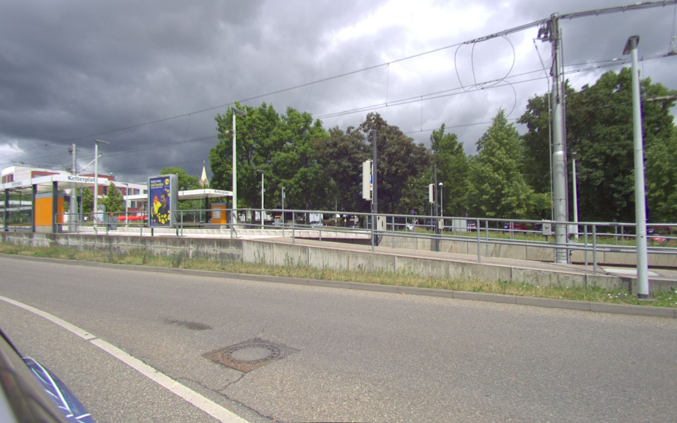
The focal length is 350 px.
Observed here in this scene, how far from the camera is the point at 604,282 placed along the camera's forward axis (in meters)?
6.04

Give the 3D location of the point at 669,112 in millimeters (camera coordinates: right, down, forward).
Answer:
(25090, -7108, 26236)

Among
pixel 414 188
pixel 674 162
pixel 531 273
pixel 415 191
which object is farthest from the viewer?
pixel 414 188

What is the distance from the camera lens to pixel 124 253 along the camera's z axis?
11561 millimetres

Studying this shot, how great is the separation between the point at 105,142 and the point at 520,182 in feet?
78.1

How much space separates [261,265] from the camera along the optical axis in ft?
31.8

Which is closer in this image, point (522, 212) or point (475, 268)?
point (475, 268)

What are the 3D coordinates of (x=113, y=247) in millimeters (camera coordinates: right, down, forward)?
(-8750, 1436, 13965)

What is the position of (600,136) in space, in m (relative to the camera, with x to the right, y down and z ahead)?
(18.37, -4.95, 24.15)

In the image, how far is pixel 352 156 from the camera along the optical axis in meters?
26.0

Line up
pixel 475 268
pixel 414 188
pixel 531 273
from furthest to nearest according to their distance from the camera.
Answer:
pixel 414 188 → pixel 475 268 → pixel 531 273

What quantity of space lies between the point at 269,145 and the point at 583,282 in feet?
97.8

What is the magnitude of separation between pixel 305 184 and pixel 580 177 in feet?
68.3

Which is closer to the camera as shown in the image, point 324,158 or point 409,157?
point 409,157

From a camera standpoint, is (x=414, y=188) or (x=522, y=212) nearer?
(x=522, y=212)

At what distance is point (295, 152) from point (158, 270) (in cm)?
2427

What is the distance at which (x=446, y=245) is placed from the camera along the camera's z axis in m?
16.8

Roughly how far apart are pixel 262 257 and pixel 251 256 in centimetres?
48

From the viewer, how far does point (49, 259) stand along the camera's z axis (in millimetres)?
12673

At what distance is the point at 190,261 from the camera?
35.2 ft

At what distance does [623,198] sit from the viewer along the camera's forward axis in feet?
77.9

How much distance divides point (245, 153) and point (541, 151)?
1205 inches

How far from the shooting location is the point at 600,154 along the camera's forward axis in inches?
943
